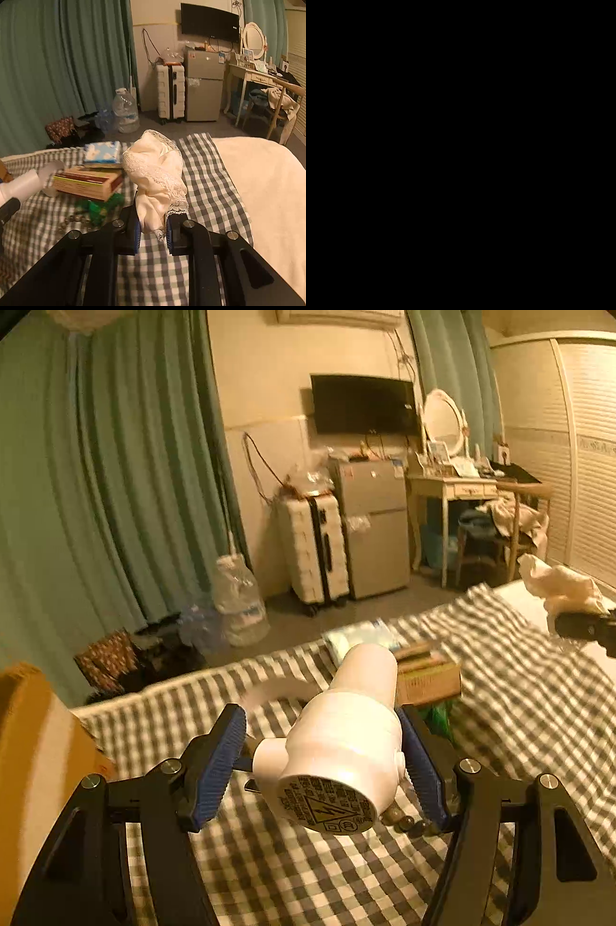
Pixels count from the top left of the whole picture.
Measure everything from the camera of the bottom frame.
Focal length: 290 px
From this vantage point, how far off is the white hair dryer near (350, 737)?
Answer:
7.5 centimeters
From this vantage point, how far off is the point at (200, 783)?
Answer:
6.3 centimeters
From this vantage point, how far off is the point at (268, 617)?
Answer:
162.0 centimeters
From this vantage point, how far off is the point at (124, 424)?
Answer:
118.5 centimeters
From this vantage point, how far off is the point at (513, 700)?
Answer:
22.0 centimeters
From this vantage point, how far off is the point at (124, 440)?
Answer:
122.9 centimeters
